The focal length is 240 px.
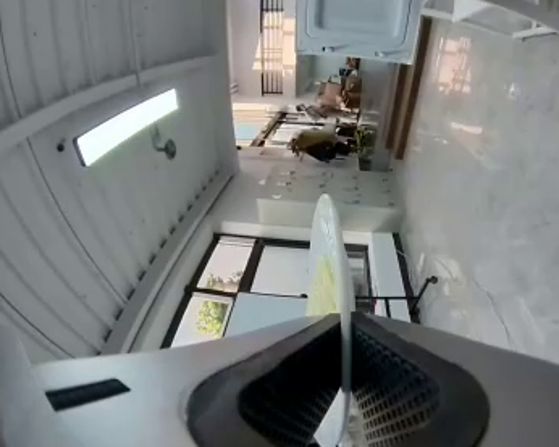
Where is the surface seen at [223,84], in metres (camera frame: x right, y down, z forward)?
(-0.917, -2.029, 3.383)

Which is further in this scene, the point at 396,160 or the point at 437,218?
the point at 396,160

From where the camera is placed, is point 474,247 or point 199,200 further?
point 199,200

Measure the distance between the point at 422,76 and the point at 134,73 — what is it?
2966 millimetres

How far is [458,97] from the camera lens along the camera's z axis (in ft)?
4.659

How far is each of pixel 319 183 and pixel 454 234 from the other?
1.999 m

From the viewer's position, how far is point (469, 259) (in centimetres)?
132.1

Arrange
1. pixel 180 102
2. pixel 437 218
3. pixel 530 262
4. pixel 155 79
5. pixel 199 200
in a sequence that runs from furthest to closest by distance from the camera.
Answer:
pixel 199 200
pixel 180 102
pixel 155 79
pixel 437 218
pixel 530 262

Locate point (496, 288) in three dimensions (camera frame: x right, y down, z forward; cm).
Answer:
(118.0, 40.7, 100.6)

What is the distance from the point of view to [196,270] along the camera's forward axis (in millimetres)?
3270

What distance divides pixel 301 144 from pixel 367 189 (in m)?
1.637

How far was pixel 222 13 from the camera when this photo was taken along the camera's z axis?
2732mm

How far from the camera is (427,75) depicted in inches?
78.86

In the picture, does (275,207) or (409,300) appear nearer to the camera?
(409,300)

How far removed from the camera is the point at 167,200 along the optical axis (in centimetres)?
301.8

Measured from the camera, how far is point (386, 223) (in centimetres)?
294.8

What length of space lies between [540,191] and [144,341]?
3.255m

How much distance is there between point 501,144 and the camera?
3.123ft

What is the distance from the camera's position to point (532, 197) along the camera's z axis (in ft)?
2.441

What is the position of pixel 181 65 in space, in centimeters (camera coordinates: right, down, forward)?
(-118.8, -171.7, 244.9)

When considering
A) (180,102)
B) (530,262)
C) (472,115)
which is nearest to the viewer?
(530,262)

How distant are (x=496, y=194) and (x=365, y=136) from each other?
11.545 feet

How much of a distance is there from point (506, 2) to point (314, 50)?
1.918ft
